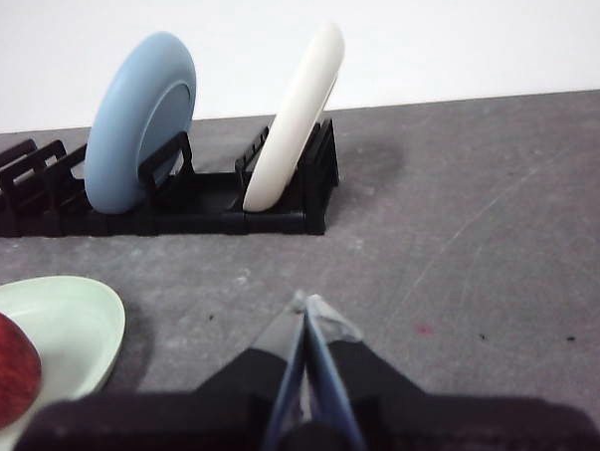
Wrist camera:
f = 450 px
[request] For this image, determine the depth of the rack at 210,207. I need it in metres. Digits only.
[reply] 0.504
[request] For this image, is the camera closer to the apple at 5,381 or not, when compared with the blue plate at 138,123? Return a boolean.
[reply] true
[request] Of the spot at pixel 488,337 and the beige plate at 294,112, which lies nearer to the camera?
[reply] spot at pixel 488,337
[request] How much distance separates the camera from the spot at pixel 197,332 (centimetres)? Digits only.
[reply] 34.1
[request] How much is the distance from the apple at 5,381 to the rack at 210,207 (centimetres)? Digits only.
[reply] 27.3
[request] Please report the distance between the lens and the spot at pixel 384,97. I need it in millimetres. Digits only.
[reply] 749
